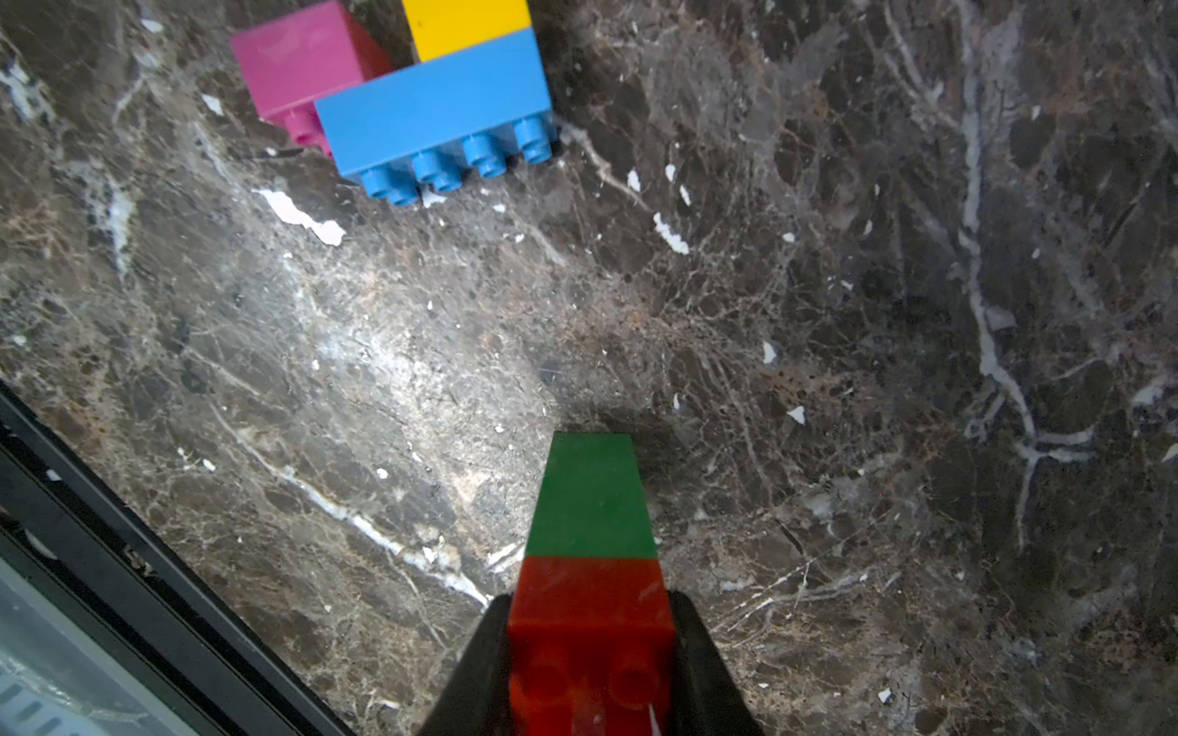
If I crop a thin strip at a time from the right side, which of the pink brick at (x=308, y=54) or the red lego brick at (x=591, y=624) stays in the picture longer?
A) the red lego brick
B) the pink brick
B
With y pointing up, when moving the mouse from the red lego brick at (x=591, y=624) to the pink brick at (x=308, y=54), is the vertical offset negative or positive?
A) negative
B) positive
B
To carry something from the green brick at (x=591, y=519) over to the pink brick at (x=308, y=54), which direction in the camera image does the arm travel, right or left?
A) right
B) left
B
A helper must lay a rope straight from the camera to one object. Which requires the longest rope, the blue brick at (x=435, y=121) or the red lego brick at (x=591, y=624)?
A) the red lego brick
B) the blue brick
B
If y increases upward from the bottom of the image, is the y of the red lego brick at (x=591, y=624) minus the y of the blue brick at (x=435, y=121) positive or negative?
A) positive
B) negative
B
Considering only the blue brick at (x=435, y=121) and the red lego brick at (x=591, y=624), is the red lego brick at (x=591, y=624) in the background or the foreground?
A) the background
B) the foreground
B
